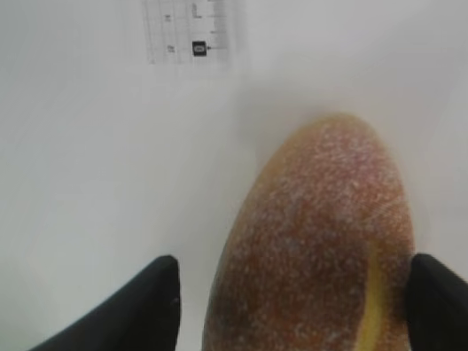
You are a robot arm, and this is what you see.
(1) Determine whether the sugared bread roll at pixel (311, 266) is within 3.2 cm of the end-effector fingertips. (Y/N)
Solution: Y.
